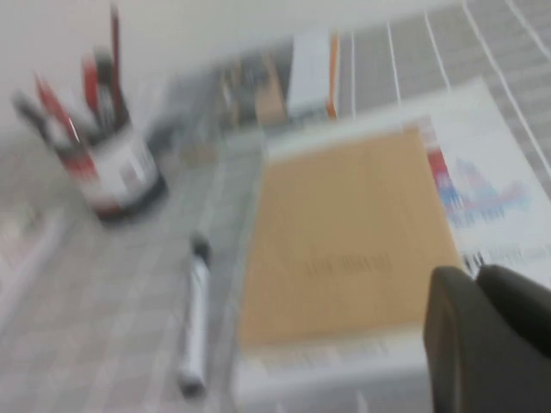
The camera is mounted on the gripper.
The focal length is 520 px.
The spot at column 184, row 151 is 0.8 in above the table.
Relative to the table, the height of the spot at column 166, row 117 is 1.3 in.
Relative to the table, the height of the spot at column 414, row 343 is 0.7 in.
